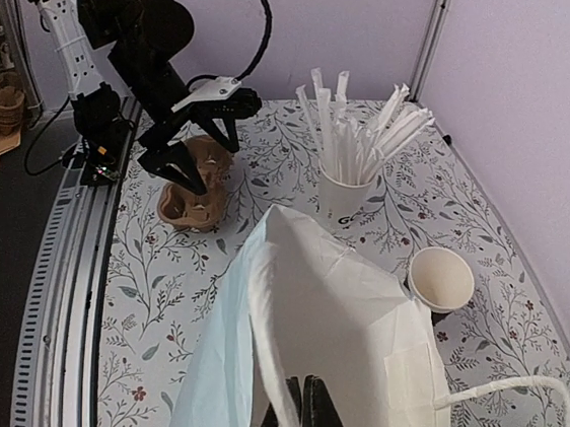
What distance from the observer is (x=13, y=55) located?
0.592m

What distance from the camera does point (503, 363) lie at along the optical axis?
40.5 centimetres

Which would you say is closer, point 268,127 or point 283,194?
point 283,194

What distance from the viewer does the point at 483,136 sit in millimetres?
651

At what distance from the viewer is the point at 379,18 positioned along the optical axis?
2.394 ft

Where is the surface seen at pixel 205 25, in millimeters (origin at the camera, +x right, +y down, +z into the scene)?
(-181, -419, 683)

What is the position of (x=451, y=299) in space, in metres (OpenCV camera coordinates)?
(0.205, 0.107, 0.384)

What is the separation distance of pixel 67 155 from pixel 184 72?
1.090 feet

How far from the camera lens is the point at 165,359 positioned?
395 millimetres

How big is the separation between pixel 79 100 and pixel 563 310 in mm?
911

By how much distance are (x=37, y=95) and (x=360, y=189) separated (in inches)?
32.33

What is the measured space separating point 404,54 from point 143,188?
72.0 centimetres

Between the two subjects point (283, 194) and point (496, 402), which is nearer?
point (496, 402)

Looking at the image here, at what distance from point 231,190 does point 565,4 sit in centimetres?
67.7

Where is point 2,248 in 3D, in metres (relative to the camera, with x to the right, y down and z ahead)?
(-0.500, 0.061, 0.469)

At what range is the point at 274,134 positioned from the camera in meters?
0.710

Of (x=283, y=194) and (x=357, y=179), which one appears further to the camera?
(x=283, y=194)

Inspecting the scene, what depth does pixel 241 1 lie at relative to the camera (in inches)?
25.87

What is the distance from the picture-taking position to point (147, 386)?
36.8 centimetres

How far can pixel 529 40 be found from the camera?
47.0 cm

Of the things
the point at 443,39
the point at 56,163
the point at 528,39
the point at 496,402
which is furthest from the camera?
the point at 443,39

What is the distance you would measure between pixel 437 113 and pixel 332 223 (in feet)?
1.641

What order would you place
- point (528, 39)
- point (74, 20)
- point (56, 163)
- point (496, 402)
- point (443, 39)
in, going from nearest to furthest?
point (496, 402) → point (74, 20) → point (528, 39) → point (56, 163) → point (443, 39)
